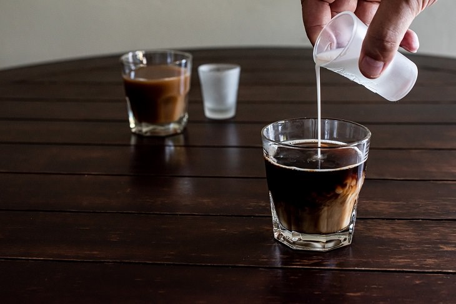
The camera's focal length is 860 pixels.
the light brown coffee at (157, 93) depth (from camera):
34.2 inches
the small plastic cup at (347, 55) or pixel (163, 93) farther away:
Pixel (163, 93)
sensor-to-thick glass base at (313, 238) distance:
23.4 inches
